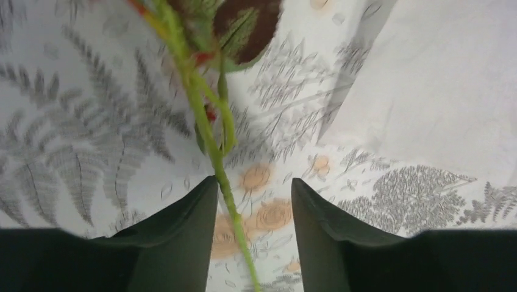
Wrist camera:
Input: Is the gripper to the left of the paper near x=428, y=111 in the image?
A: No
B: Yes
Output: B
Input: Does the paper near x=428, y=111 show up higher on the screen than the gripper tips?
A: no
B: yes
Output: B
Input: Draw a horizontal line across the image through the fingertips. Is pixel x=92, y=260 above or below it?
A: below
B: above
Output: A
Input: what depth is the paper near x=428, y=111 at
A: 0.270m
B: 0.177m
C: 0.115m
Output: B
